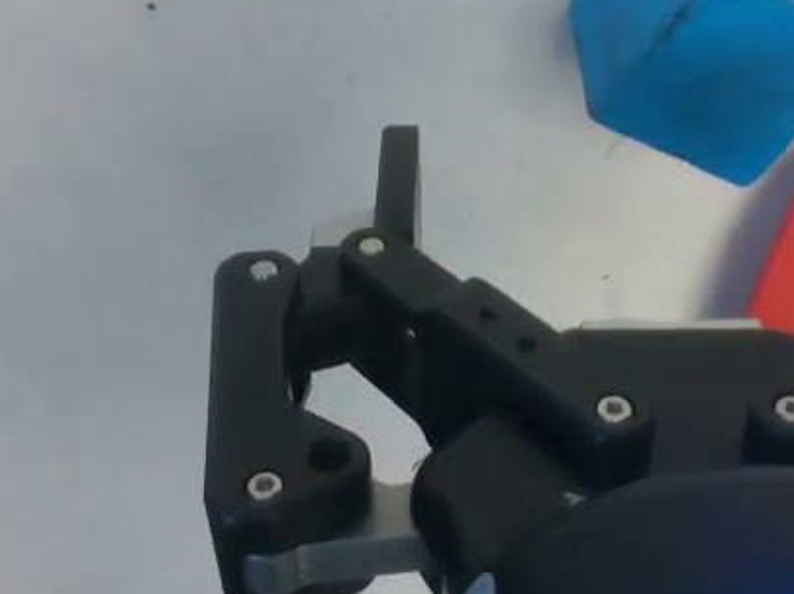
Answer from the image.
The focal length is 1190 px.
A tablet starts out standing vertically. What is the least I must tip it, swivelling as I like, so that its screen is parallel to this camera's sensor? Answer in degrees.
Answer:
43°
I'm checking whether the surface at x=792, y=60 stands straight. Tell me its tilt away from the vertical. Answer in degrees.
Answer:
89°
